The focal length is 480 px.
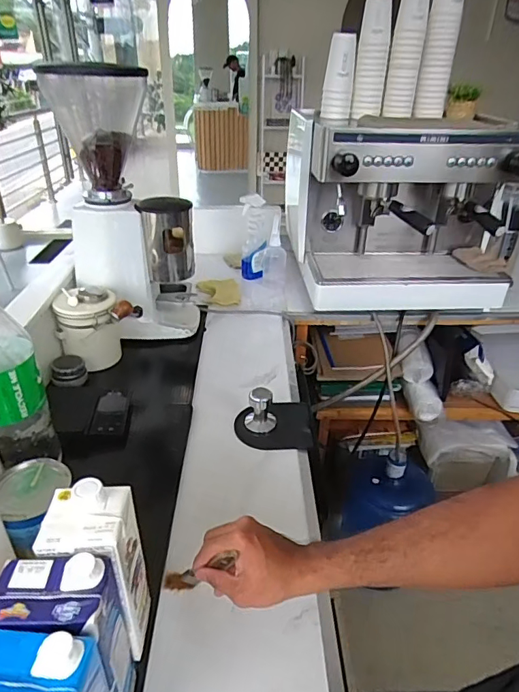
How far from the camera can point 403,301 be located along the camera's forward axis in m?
1.178

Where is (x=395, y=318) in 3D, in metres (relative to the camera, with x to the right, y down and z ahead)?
(0.351, -0.071, 1.230)

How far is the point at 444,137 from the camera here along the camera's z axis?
3.395ft

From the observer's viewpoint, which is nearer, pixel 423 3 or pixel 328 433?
pixel 423 3

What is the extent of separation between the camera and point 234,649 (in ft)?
1.802

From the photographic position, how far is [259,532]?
1.642 feet

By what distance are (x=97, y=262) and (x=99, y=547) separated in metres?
0.717

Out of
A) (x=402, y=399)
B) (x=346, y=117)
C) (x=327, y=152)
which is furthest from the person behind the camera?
(x=402, y=399)

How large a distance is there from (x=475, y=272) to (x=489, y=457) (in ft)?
2.056

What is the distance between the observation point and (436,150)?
1048mm

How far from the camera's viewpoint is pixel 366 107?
130.4cm

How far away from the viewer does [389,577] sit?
1.460 feet

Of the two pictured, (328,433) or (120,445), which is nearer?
(120,445)

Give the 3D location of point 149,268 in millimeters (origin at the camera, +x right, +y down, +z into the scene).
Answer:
(-246, -173, 1065)

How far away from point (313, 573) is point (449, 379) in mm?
1164

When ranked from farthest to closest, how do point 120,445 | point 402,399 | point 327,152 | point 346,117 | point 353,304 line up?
point 402,399 → point 346,117 → point 353,304 → point 327,152 → point 120,445

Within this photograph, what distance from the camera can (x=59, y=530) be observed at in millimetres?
437

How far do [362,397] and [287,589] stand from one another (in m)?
1.008

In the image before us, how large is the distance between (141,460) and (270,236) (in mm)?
733

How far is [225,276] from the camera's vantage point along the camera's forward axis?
4.799ft

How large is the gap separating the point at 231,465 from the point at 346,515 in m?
0.655

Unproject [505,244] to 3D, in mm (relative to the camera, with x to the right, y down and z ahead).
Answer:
(670, -278, 1298)

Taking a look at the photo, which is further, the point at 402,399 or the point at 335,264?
the point at 402,399
